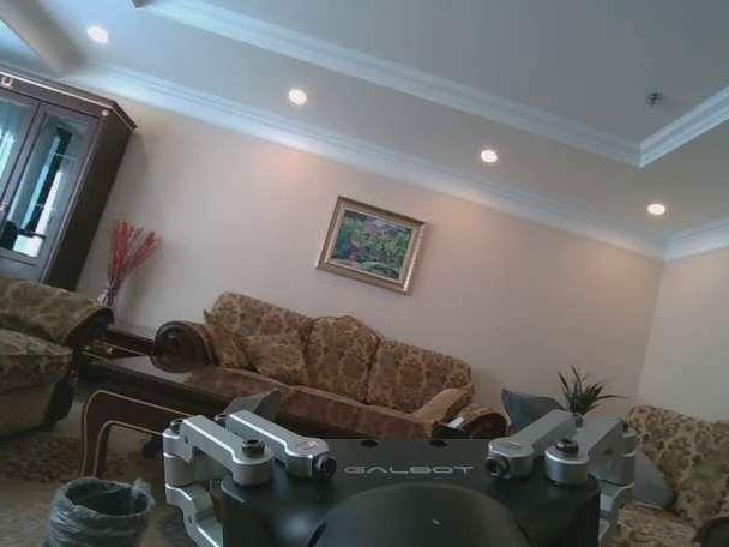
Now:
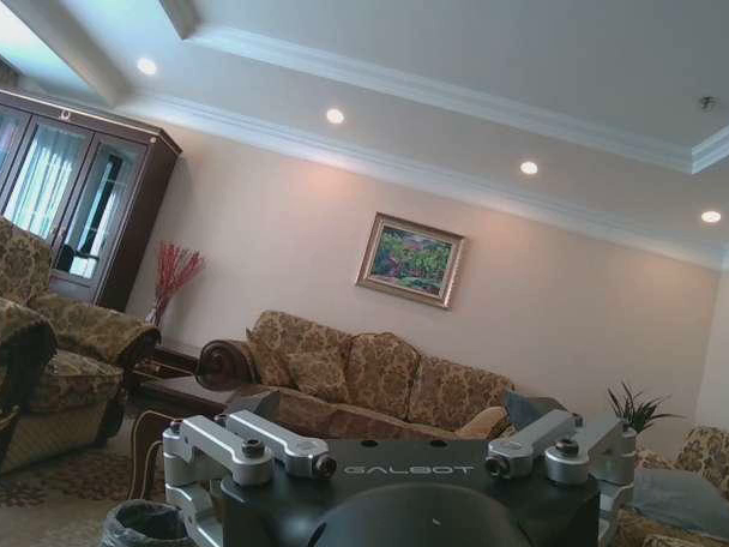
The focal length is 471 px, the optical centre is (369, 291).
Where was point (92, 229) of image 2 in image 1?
[39, 205]
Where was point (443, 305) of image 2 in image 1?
[402, 289]
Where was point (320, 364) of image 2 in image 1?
[280, 346]
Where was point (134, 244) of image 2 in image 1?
[85, 222]
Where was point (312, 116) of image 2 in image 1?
[274, 96]
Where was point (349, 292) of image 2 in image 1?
[309, 275]
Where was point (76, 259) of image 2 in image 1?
[20, 237]
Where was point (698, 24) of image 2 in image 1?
[648, 22]
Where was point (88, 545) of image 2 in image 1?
[34, 526]
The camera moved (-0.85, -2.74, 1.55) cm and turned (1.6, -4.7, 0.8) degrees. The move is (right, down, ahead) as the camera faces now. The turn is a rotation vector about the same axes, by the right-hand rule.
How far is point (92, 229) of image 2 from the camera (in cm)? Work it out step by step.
Match in image 1: (39, 205)
Lens distortion: small
With the camera's turn undone = (39, 205) rotated by (-1.6, 4.7, -0.8) degrees = (94, 227)
Parallax in x = 94 - 92 = 2 px, too small to triangulate
Estimated depth ≈ 359.8 cm
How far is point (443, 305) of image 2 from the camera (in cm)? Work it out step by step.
Match in image 1: (402, 289)
Lens distortion: small
With the camera's turn undone = (402, 289) rotated by (-1.6, 4.7, -0.8) degrees = (441, 301)
Parallax in y = 301 - 305 = -4 px, too small to triangulate
Estimated depth ≈ 385.3 cm
